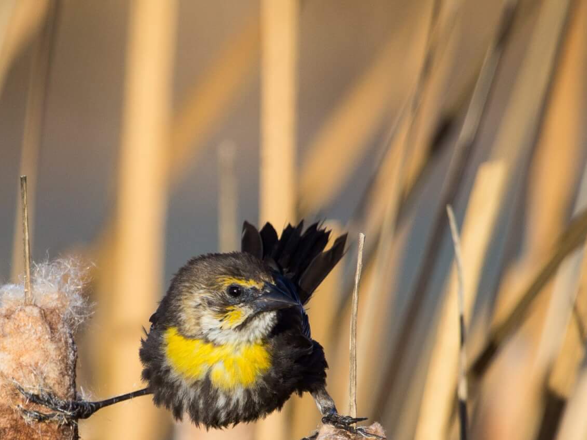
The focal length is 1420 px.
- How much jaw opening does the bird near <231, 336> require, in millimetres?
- approx. 73 mm
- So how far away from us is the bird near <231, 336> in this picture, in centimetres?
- approx. 45 cm
